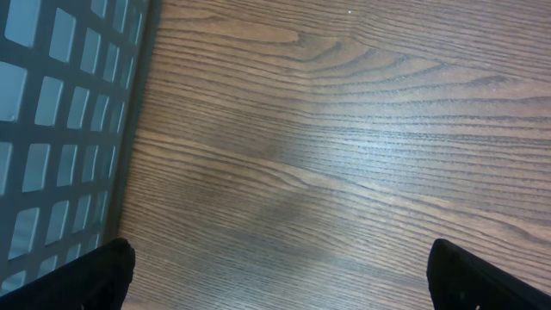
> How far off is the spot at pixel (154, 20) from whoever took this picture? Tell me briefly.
From the lens, the spot at pixel (154, 20) is about 26.6 cm away.
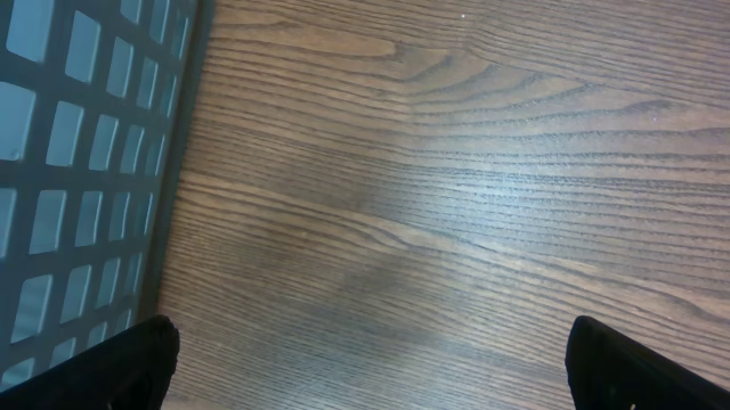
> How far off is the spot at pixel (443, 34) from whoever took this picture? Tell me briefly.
From the lens, the spot at pixel (443, 34) is about 25.9 cm away.
